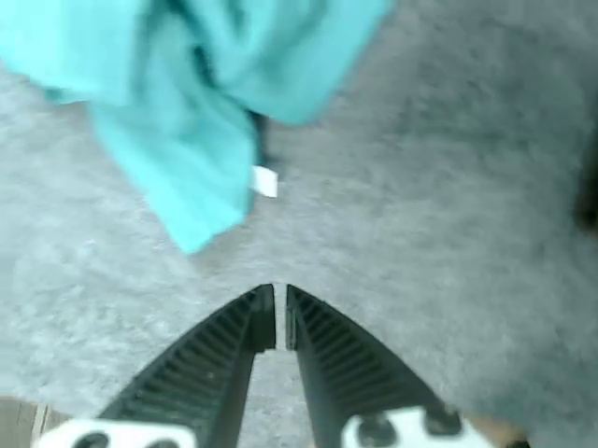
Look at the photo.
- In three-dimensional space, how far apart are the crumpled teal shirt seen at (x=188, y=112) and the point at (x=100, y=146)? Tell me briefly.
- Looks like 6.4 centimeters.
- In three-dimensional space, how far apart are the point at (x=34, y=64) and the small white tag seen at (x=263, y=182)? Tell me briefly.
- Looks like 11.4 centimeters.
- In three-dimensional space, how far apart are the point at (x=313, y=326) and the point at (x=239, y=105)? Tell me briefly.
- Looks like 12.3 centimeters.
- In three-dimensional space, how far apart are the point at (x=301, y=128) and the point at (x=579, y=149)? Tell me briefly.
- Looks like 13.9 centimeters.
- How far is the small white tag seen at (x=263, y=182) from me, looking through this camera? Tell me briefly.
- Roughly 21.3 centimeters.
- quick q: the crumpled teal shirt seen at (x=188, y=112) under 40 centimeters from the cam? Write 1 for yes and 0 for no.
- 1
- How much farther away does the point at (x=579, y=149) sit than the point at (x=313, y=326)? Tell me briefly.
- About 9.7 centimeters further away.
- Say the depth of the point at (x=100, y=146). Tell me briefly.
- 22.8 centimeters or so.
